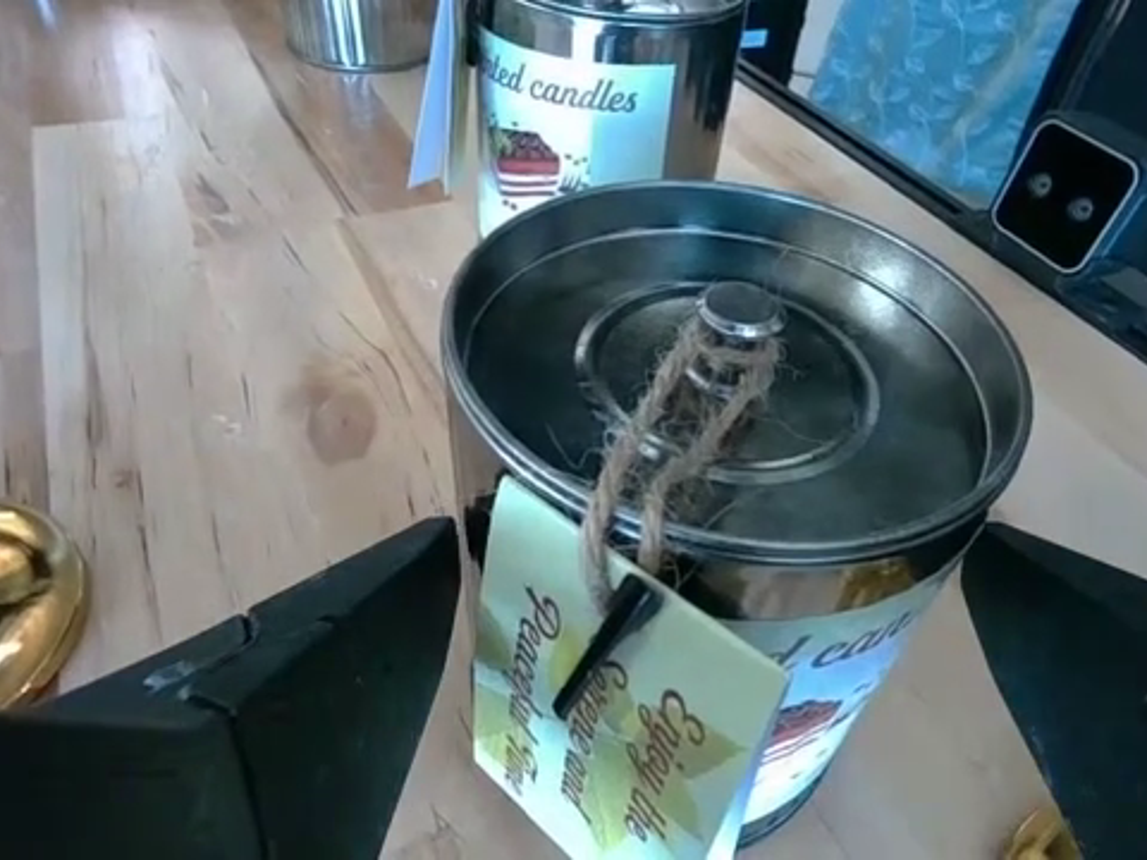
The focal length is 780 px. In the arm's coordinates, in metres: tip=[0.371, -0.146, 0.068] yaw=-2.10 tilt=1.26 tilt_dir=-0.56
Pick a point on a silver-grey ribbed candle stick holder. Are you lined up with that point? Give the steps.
Silver-grey ribbed candle stick holder: pixel (727, 431)
Where the gripper would land if it went straight down: (717, 572)
Offset right in the image ≈ -0.003 m
Offset up in the image ≈ 0.001 m
Image right, in the arm's axes = (cos(yaw), sin(yaw)) = (cos(-2.10), sin(-2.10)) = (-0.505, -0.863)
Image up, in the arm's axes = (-sin(yaw), cos(yaw)) = (0.863, -0.505)
Move = offset right × image right + offset up × image up = -0.003 × (-0.505, -0.863) + 0.001 × (0.863, -0.505) = (0.002, 0.002) m
New position = tip + move = (0.371, -0.146) + (0.002, 0.002) = (0.373, -0.144) m
Length of the move = √(0.002² + 0.002²) = 0.003 m
Lined up (within 0.02 m)? 0.003 < 0.02, so yes
